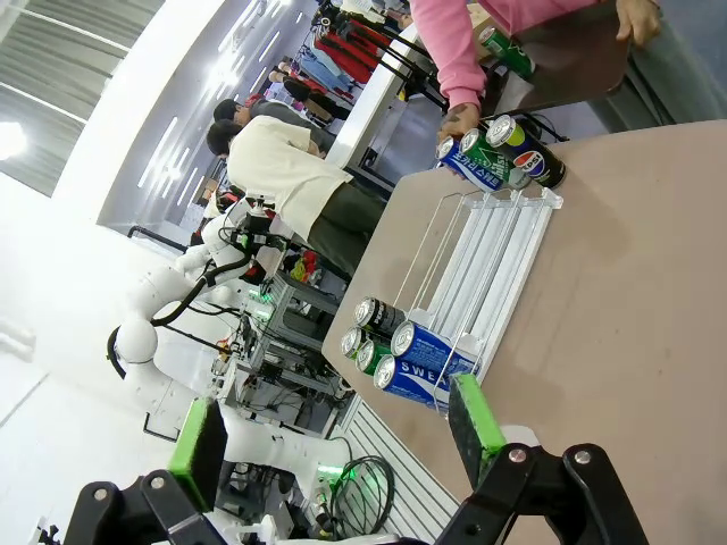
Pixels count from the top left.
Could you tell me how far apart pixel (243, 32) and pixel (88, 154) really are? roughly 8.6 ft
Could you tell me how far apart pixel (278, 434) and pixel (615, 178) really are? roughly 3.1 ft
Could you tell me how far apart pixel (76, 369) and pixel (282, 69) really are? roughly 14.9 ft
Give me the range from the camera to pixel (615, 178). roughly 1.6 ft
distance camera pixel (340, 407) roughly 9.6 ft
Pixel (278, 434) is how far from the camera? roughly 3.3 ft
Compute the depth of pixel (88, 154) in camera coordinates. roughly 12.2 ft
